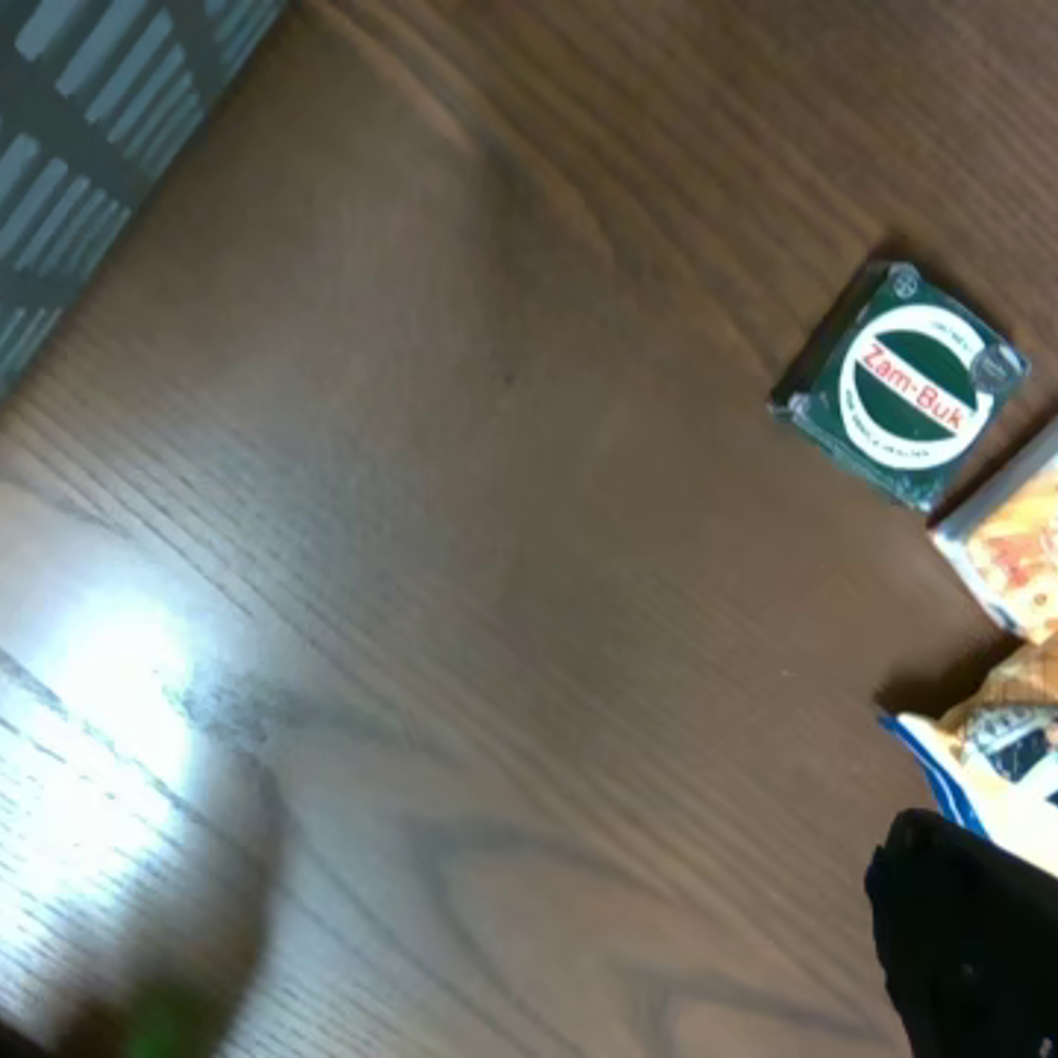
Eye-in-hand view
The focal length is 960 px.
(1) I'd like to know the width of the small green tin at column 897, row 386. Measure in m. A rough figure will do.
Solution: 0.06
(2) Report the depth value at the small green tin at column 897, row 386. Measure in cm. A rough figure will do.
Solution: 32
